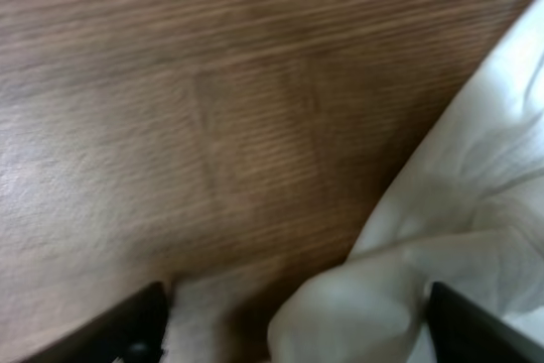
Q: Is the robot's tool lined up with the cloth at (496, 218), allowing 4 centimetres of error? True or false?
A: False.
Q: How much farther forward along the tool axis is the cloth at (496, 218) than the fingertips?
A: It's 3.6 centimetres.
